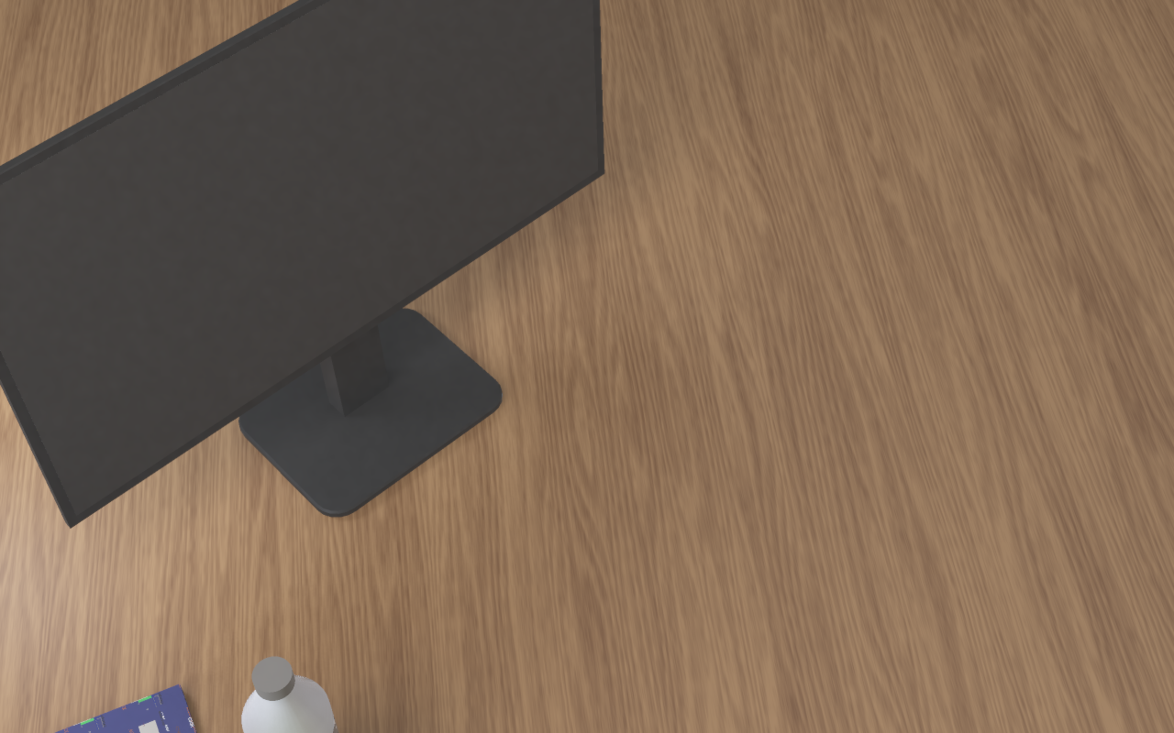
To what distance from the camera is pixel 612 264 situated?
1801 mm

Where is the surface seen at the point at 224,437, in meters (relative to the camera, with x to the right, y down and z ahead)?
(-0.352, 0.069, 1.672)

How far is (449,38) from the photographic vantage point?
1.440 m

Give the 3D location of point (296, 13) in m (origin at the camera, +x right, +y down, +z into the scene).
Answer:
(-0.220, -0.267, 1.303)

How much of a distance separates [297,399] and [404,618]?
271mm

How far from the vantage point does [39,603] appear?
1.560 m

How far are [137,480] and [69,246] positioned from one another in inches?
11.20

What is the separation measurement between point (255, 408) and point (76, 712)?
0.343 meters

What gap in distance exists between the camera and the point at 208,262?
4.577ft

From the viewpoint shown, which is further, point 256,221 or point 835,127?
point 835,127

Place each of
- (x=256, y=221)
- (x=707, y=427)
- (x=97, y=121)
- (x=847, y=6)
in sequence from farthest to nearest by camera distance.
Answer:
1. (x=847, y=6)
2. (x=707, y=427)
3. (x=256, y=221)
4. (x=97, y=121)

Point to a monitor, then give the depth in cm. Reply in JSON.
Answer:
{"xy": [287, 241], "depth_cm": 144.7}

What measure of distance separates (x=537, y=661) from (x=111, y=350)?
0.451 meters

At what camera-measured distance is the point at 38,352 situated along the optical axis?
1.322 meters

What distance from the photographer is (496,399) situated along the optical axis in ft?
5.512

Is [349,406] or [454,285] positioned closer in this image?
[349,406]

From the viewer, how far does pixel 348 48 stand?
1362 mm

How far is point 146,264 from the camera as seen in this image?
4.419 ft
